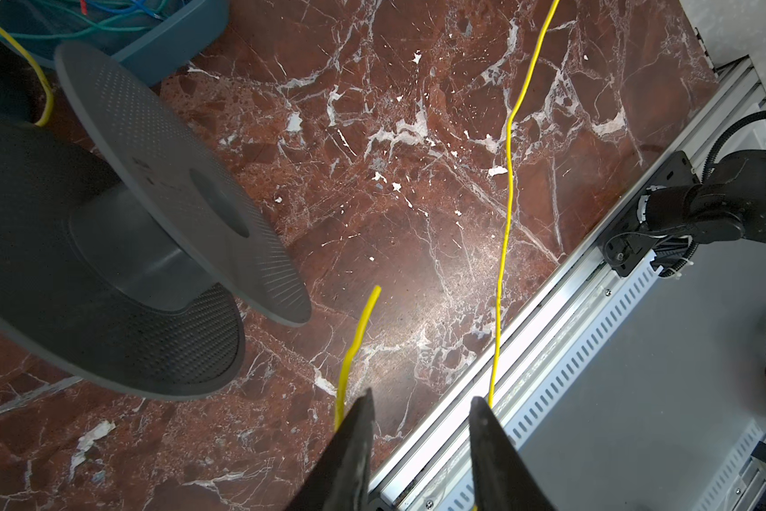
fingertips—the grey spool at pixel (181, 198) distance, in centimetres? 14.9 cm.
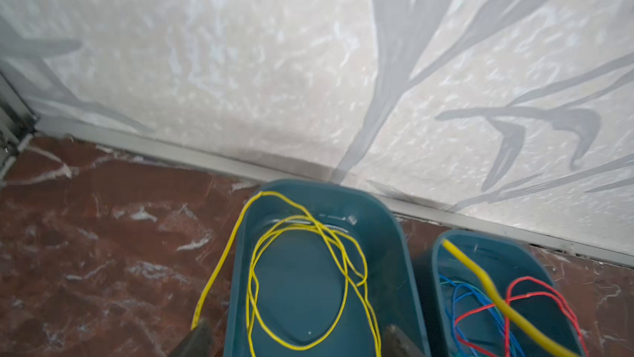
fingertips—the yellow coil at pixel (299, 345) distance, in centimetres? 16.4 cm.
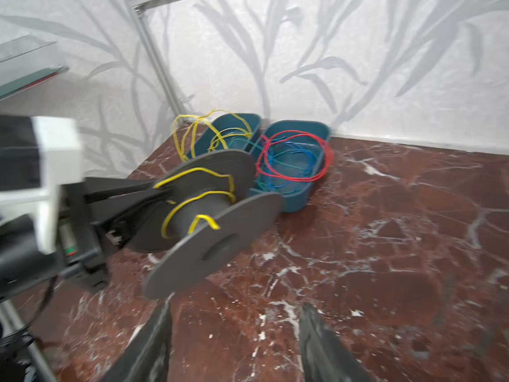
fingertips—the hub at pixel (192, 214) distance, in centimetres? 17.5 cm.
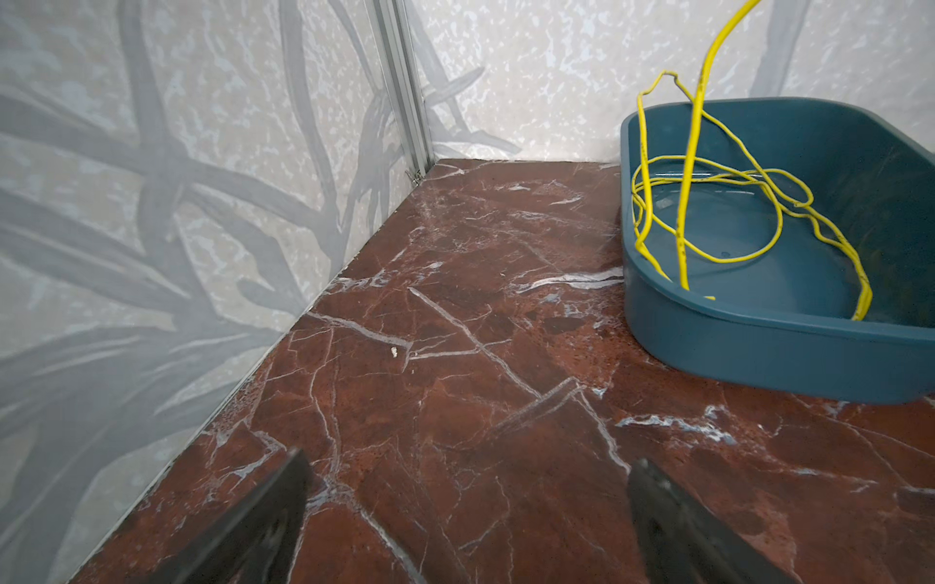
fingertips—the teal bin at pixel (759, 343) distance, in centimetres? 14.9 cm.
